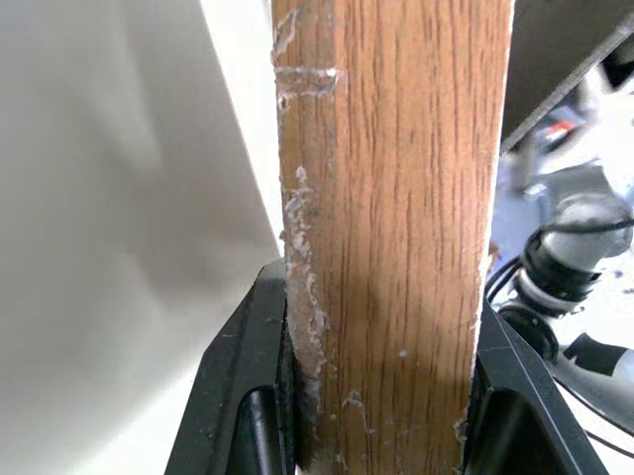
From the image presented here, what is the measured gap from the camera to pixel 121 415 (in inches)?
3.80

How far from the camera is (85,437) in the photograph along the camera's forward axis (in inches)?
3.43

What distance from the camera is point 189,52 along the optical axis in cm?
14.0

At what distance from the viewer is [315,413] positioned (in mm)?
62

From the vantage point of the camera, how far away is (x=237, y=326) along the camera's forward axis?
2.75 inches

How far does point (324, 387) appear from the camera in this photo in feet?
0.197

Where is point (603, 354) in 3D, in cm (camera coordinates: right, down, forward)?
(23.8, 9.7, 32.0)

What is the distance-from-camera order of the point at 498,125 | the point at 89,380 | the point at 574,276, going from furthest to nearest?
the point at 574,276, the point at 89,380, the point at 498,125

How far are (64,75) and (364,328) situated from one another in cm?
9.6

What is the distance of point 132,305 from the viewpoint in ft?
0.342

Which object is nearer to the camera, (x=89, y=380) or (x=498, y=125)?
(x=498, y=125)

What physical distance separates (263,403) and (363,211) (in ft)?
0.106

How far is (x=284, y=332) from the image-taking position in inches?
2.70

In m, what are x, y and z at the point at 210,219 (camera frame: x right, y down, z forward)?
(-0.037, -0.007, 0.137)

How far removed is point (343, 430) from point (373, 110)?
0.049m

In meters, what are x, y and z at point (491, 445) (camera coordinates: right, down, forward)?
(0.027, 0.032, 0.060)

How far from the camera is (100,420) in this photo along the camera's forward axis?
0.091m

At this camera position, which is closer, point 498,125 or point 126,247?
point 498,125

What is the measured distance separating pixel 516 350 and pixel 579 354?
335 millimetres

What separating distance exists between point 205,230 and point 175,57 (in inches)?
2.38

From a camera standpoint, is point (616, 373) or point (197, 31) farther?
point (616, 373)

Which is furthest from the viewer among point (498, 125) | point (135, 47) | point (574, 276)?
point (574, 276)
